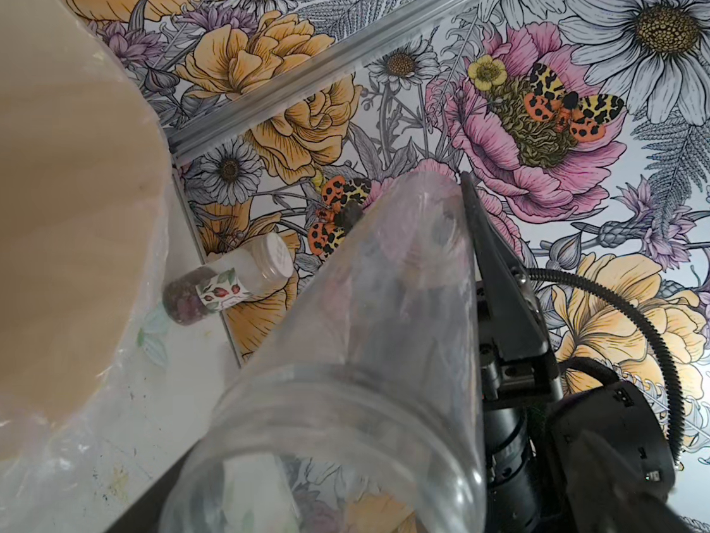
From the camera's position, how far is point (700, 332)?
2.015 ft

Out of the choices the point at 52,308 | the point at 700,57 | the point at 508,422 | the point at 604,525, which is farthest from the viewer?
the point at 700,57

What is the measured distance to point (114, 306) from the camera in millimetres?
192

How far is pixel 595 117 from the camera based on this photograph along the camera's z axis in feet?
2.089

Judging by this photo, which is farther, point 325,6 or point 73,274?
point 325,6

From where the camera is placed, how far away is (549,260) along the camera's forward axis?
0.666 m

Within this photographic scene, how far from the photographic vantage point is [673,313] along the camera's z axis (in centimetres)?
62.2

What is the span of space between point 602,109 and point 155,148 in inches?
26.15

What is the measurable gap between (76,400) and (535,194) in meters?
0.659

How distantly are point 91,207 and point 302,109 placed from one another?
593 millimetres

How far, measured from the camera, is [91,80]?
0.796 feet

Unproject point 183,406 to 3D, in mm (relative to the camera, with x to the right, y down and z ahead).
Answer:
(-211, 161, 585)

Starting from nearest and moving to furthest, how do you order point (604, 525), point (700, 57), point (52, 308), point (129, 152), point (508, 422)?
point (604, 525)
point (52, 308)
point (508, 422)
point (129, 152)
point (700, 57)

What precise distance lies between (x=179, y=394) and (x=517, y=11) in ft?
2.467

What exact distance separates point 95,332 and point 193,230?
60.9 centimetres

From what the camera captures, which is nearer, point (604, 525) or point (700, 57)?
point (604, 525)

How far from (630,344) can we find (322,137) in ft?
1.985

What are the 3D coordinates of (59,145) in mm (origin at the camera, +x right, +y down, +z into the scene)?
(-163, -65, 253)

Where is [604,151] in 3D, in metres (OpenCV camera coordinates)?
(0.406, -0.174, 0.635)

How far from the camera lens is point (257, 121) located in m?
0.794

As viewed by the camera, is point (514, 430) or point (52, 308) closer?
point (52, 308)

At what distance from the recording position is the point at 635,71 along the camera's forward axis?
0.615m

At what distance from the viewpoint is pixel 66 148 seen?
0.832 ft
